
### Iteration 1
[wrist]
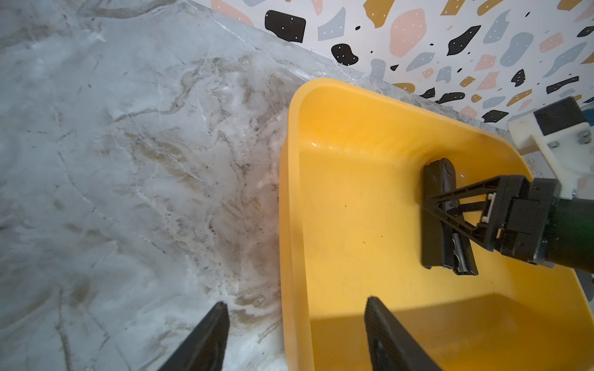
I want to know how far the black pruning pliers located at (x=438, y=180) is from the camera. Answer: 25.6 cm.
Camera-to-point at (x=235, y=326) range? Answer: 15.8 cm.
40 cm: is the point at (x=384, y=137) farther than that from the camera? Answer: No.

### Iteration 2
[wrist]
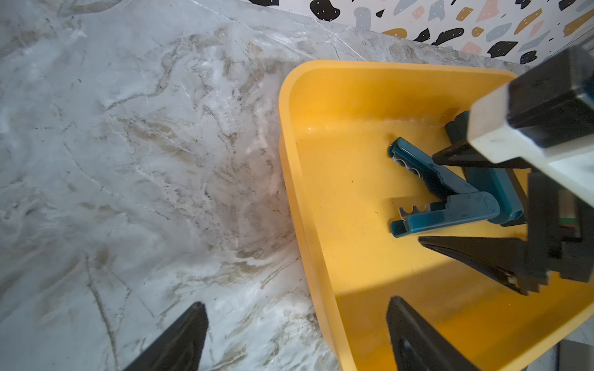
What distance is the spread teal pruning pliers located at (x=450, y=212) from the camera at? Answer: 19.9 cm.
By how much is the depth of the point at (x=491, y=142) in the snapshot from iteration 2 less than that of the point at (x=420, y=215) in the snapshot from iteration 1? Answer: 15.9 cm.
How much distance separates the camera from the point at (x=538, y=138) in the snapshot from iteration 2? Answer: 9.0 cm.
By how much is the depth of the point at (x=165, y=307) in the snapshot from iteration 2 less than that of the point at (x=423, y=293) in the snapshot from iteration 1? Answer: 6.8 cm.
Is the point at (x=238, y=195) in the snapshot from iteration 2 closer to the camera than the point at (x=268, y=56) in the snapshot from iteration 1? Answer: Yes.
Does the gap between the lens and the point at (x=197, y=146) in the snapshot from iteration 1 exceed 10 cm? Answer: Yes.
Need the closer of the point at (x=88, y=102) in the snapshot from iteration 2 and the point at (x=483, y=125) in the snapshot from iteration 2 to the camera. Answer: The point at (x=483, y=125) in the snapshot from iteration 2.
